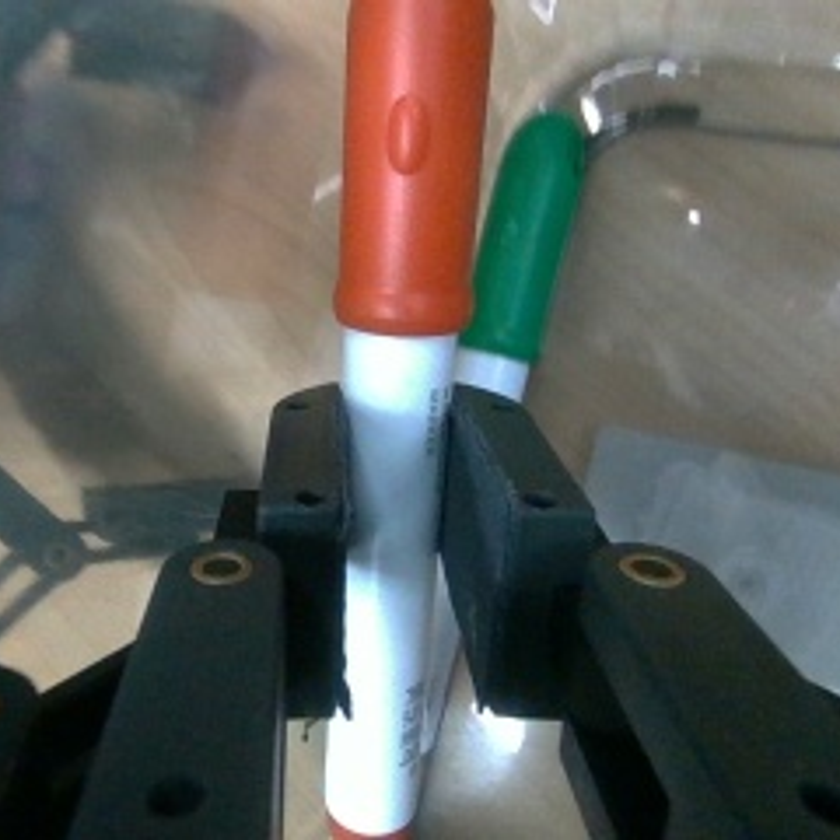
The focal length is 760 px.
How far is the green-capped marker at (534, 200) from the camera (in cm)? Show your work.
Physical size ≈ 4.6 cm
Endpoints: (494, 352), (558, 112)
Apparent size = √((558 - 494)² + (352 - 112)²) = 248 px
Depth = focal length · physical size / apparent size = 760 · 4.6 / 248 = 14.1 cm
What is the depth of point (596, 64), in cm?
15.5
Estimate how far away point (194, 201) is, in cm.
18.9
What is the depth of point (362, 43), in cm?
8.9
